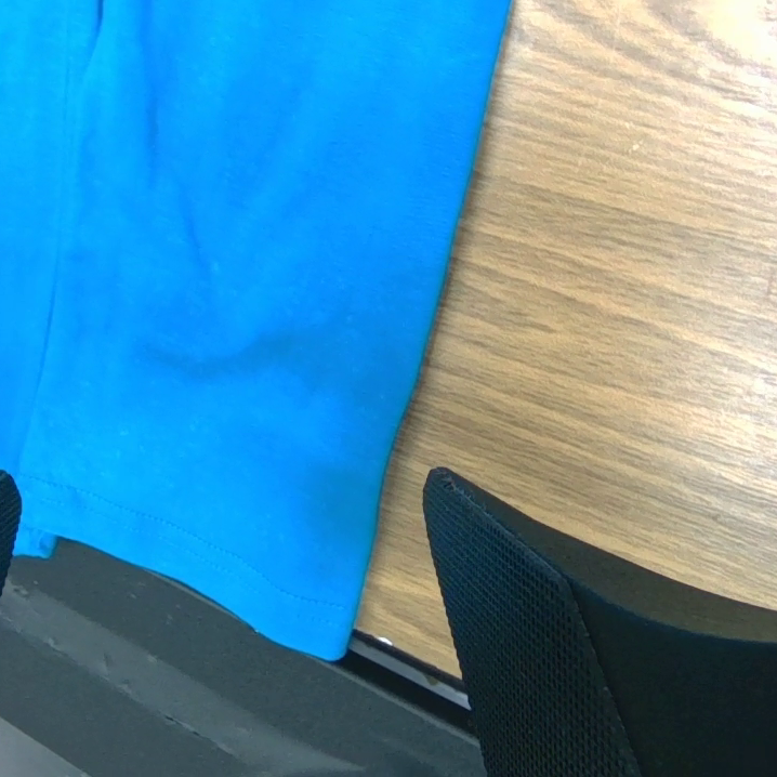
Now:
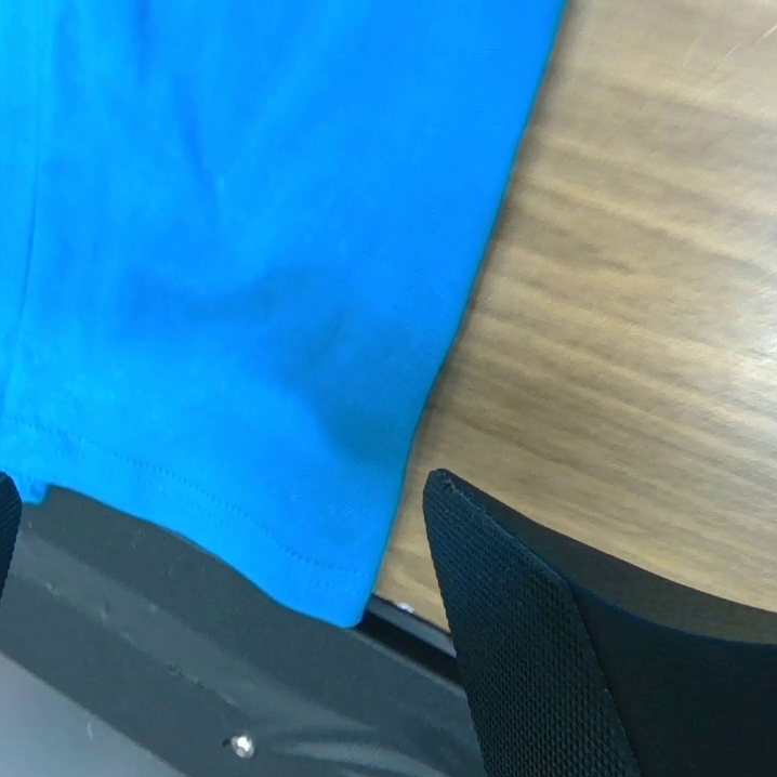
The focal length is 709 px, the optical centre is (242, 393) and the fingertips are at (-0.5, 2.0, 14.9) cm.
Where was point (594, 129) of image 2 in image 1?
[513, 219]
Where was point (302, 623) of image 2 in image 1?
[291, 664]
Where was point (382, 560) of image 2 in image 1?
[361, 595]
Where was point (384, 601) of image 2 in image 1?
[365, 637]
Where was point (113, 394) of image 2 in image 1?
[119, 451]
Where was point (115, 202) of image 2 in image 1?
[124, 283]
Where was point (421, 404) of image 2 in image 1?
[389, 449]
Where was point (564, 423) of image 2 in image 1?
[510, 461]
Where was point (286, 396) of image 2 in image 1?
[271, 448]
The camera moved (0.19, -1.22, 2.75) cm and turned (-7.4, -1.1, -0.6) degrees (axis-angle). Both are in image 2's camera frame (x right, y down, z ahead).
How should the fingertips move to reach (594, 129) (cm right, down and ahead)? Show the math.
In image 1: (513, 219)
Lens distortion: small
With the camera's turn undone = (513, 219) rotated by (7.4, 1.1, 0.6) degrees = (543, 119)
Disparity in x = 543 - 594 = -51 px
Pixels from centre = 543 - 242 = 301 px
Depth = (focal length * move right - pixels from centre * move ahead) / disparity = (709 * 0.19 - 301 * 2.75) / (-51) = (134.71 - 827.75) / (-51) = -693.04 / (-51) = 13.6 cm
Right of the camera = (x - centre x) * depth / focal length = (594 - 242) * 13.6 / 709 = 6.8 cm
Down from the camera = (y - centre y) * depth / focal length = (129 - 393) * 13.6 / 709 = -5.1 cm
Offset = (right, down, depth) - fingertips = (6.8, -5.1, 13.6) - (-0.5, 2.0, 14.9) = (7.3, -7.1, -1.3) cm
If I closed now, would that point be between the fingertips? no
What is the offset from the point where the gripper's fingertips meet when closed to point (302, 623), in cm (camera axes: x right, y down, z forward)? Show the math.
In image 1: (291, 664)
Lens distortion: small
With the camera's turn undone = (291, 664) rotated by (7.4, 1.1, 0.6) degrees = (300, 564)
Disparity in y = 564 - 623 = -59 px
Pixels from centre = 564 - 393 = 171 px
Depth = (focal length * move down - pixels from centre * move ahead) / disparity = (709 * (-1.22) - 171 * 2.75) / (-59) = (-864.98 - 470.25) / (-59) = -1335.23 / (-59) = 22.6 cm
Right of the camera = (x - centre x) * depth / focal length = (302 - 242) * 22.6 / 709 = 1.9 cm
Down from the camera = (y - centre y) * depth / focal length = (623 - 393) * 22.6 / 709 = 7.3 cm
Offset = (right, down, depth) - fingertips = (1.9, 7.3, 22.6) - (-0.5, 2.0, 14.9) = (2.4, 5.3, 7.7) cm
If I closed now, would that point be between the fingertips? no
